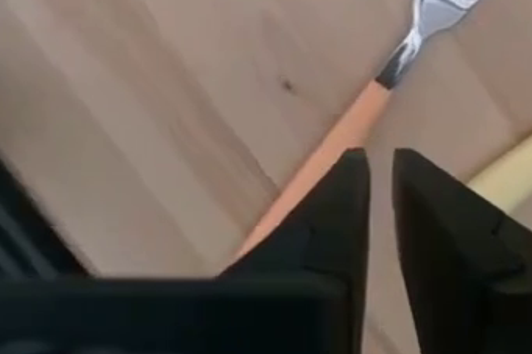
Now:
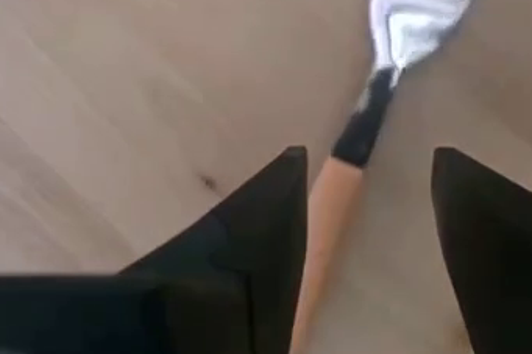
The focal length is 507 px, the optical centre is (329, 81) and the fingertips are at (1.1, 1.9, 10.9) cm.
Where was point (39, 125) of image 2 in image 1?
[180, 27]
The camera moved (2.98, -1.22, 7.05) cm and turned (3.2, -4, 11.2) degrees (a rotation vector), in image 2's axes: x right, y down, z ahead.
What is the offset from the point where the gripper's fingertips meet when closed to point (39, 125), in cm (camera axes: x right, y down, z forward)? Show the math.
Match in image 1: (180, 27)
Lens distortion: small
Without the rotation = (180, 27) rotated by (-3.2, 4, -11.2) degrees = (213, 82)
Shift in x = 213 − 39 = 174 px
Pixels from centre = 213 − 329 = -116 px
Depth = (focal length × move right − pixels from centre × move ahead) / shift = (507 × 2.98 − (-116) × 7.05) / 174 = (1510.86 − (-817.8)) / 174 = 2328.66 / 174 = 13.4 cm
Right of the camera = (x − centre x) × depth / focal length = (39 − 329) × 13.4 / 507 = -7.7 cm
Down from the camera = (y − centre y) × depth / focal length = (125 − 81) × 13.4 / 507 = 1.2 cm
Offset = (right, down, depth) − fingertips = (-7.7, 1.2, 13.4) − (1.1, 1.9, 10.9) = (-8.8, -0.7, 2.5) cm
If I closed now, would that point be between the fingertips? no
